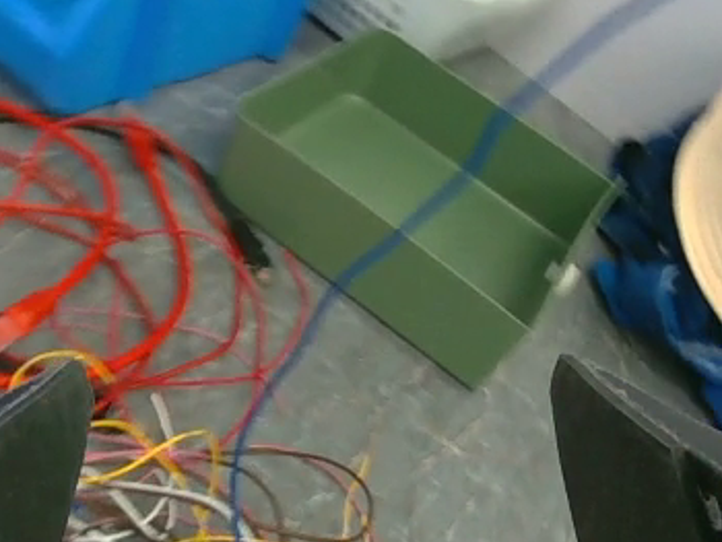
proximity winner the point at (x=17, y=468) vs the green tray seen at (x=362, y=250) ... point at (x=17, y=468)
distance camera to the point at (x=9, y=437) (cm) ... 11.0
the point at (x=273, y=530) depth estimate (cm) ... 33.7
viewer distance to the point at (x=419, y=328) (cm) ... 43.7
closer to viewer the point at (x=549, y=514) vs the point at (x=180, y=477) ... point at (x=180, y=477)
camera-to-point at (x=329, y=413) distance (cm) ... 39.3
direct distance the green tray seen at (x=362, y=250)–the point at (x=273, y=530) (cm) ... 15.7
